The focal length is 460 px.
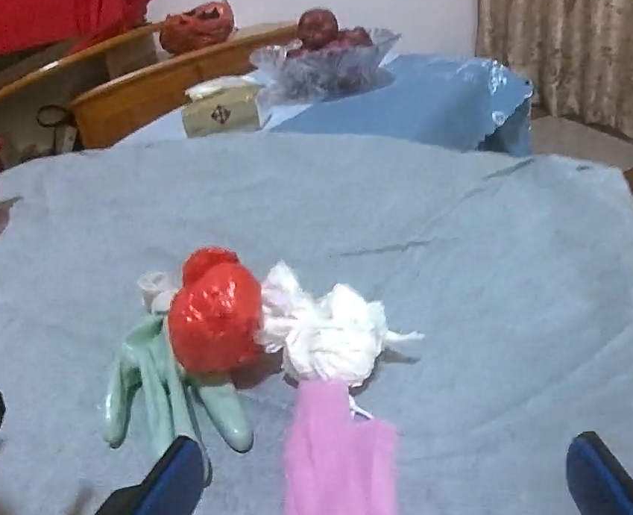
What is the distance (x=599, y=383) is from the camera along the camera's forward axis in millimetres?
181

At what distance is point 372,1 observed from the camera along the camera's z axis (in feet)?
6.241

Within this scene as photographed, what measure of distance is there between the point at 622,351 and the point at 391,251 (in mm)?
176

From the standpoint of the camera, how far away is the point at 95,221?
49.5cm

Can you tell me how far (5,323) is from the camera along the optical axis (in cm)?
36.3

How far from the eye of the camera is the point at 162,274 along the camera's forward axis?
312 millimetres

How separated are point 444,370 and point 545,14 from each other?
229.3cm

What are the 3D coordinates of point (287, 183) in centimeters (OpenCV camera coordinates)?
(-3.0, -7.4, 45.6)

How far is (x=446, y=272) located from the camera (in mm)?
295

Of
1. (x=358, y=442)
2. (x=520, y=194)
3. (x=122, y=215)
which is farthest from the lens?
(x=122, y=215)

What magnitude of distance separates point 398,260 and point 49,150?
1.616m

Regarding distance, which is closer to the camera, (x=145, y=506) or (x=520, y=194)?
(x=145, y=506)

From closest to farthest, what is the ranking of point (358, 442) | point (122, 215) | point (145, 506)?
point (145, 506) → point (358, 442) → point (122, 215)

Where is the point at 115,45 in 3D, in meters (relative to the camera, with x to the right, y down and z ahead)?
(-0.603, -0.626, 1.151)

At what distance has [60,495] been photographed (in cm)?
20.3

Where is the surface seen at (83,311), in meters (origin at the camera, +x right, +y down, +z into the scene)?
(-0.197, 0.039, 0.347)

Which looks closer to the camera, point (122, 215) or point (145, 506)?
point (145, 506)

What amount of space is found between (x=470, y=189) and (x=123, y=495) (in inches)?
14.18

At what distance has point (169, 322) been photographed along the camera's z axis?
0.213 meters

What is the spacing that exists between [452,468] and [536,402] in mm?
54

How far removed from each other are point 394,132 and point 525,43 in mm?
1987

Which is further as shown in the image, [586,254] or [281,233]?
[281,233]

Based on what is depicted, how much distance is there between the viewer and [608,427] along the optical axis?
159 mm
